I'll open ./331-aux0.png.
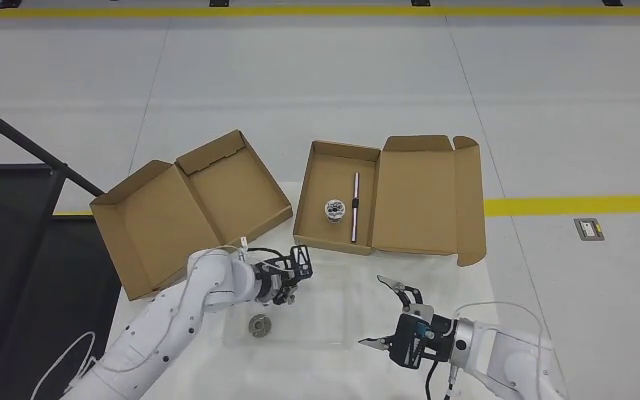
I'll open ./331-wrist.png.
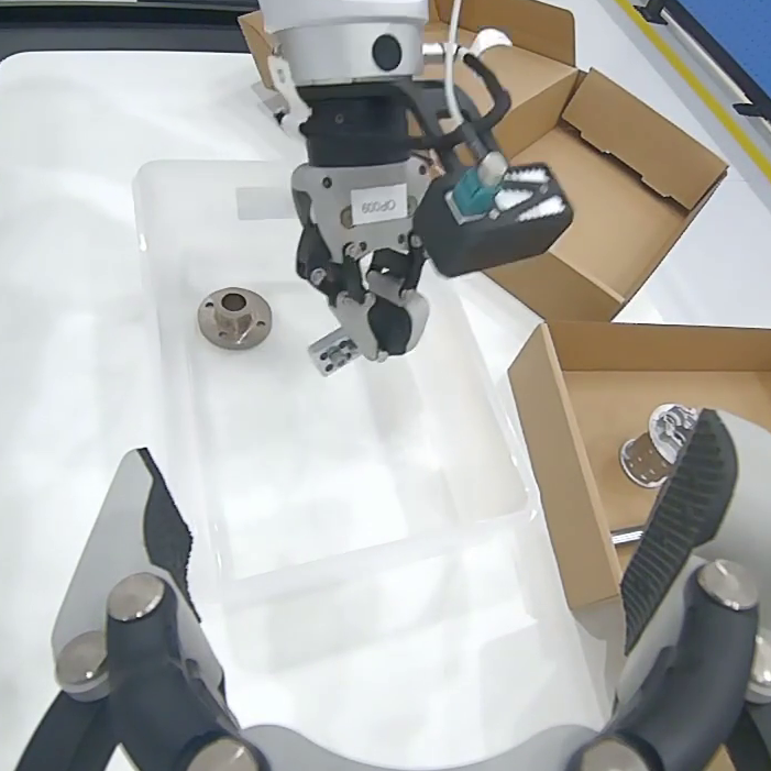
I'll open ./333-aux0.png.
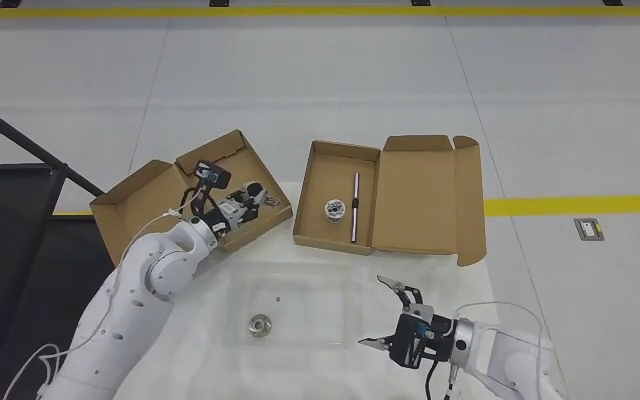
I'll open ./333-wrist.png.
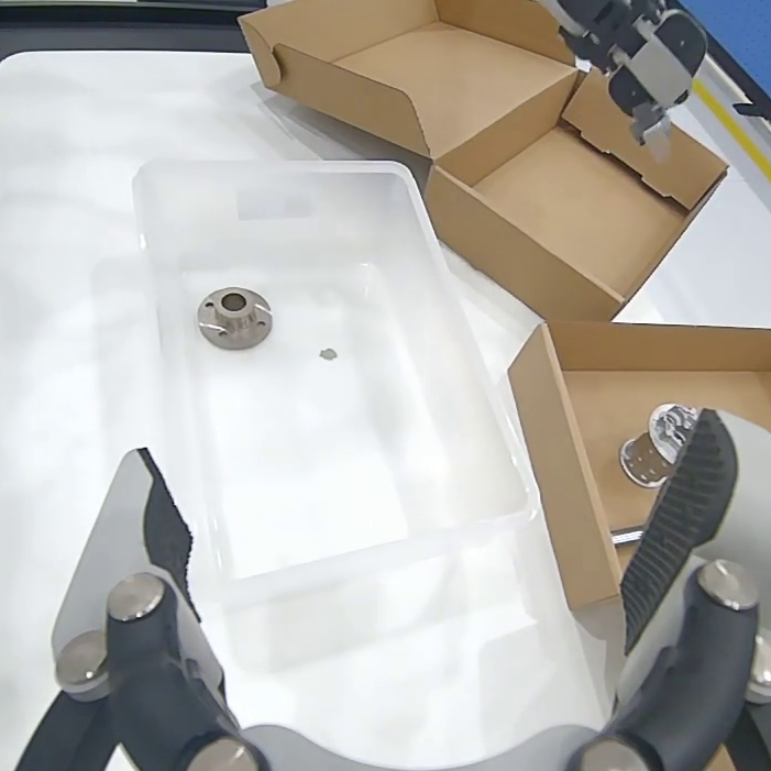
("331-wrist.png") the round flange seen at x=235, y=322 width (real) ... 0.054 metres
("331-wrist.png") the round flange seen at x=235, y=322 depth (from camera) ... 0.390 metres
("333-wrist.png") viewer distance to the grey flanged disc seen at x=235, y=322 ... 0.389 metres
